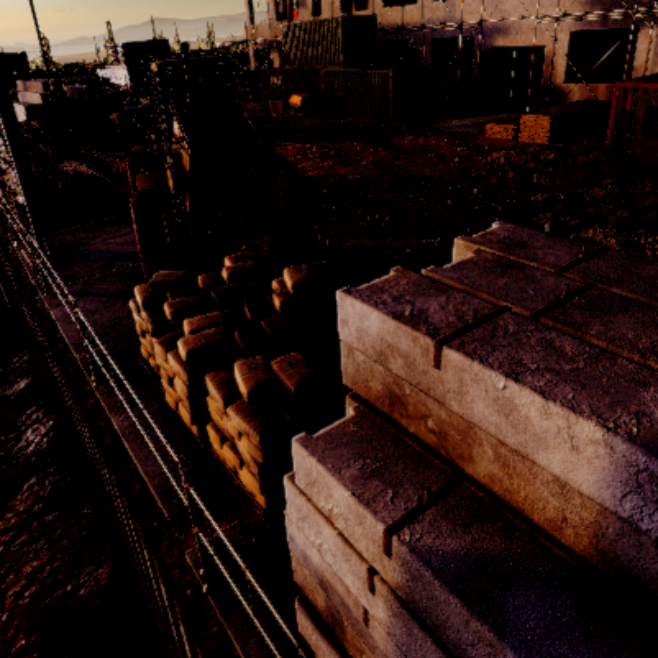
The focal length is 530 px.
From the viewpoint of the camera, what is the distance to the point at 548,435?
253 cm

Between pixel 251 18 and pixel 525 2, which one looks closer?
pixel 525 2

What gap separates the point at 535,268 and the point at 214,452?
435cm

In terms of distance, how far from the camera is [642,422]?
2327 mm

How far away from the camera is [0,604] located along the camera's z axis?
1199 cm

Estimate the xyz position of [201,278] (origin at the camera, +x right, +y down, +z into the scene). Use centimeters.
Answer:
(-206, -83, 823)

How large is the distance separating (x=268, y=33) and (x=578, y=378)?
44402 millimetres

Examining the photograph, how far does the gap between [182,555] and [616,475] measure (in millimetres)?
4358

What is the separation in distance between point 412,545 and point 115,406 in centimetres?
571

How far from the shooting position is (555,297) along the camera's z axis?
3.27m

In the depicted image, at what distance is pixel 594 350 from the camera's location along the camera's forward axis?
9.13ft

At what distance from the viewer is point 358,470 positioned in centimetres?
319

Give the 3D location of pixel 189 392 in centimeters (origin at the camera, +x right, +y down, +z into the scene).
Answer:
(-164, 72, 617)

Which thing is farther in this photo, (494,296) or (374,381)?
(374,381)

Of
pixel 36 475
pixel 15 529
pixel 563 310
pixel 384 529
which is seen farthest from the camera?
pixel 36 475

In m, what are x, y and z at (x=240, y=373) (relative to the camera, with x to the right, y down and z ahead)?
(-0.95, 0.45, 5.62)

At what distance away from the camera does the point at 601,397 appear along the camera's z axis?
247 cm

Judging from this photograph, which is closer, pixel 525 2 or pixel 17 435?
pixel 17 435

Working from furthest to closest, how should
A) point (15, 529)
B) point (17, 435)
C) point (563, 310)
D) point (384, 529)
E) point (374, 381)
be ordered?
1. point (17, 435)
2. point (15, 529)
3. point (374, 381)
4. point (563, 310)
5. point (384, 529)

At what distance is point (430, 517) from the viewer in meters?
2.90

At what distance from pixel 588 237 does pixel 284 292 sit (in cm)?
749

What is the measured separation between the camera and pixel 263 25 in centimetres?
3957

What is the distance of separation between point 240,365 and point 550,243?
3.31m
